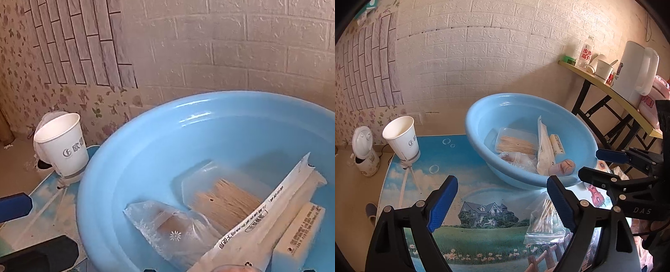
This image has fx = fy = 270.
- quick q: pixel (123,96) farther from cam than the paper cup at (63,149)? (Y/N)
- Y
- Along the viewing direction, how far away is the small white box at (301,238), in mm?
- 172 mm or so.
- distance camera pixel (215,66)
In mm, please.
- The camera is 715 mm from pixel (215,66).
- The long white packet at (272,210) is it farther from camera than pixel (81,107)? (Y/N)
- N
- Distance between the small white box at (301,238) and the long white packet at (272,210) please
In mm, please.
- Roughly 39 mm.
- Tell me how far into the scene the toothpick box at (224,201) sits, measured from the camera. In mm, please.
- It's roughly 268 mm from the lens.
